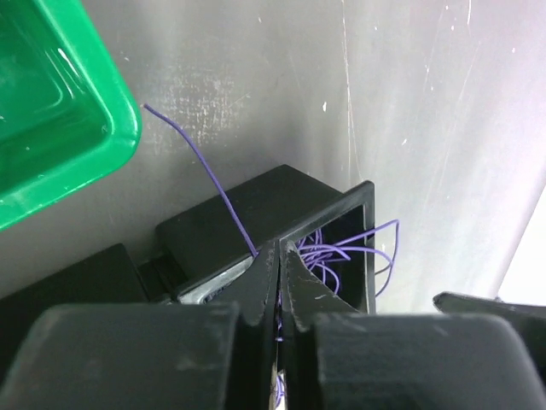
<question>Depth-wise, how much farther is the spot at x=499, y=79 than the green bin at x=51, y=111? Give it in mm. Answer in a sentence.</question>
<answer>Behind the green bin at x=51, y=111, at a greater camera distance, sits the spot at x=499, y=79, by 222 millimeters.</answer>
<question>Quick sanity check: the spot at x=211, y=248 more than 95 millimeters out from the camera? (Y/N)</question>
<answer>Y.</answer>
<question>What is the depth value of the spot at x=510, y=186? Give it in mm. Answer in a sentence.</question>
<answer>By my estimate, the spot at x=510, y=186 is 518 millimeters from the camera.</answer>
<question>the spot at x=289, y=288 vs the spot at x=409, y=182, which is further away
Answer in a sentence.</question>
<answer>Between the spot at x=289, y=288 and the spot at x=409, y=182, the more distant from the lens is the spot at x=409, y=182.</answer>
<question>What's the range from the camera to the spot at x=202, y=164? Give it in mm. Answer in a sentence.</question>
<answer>Relative to the camera, the spot at x=202, y=164 sits at a depth of 211 millimeters.</answer>
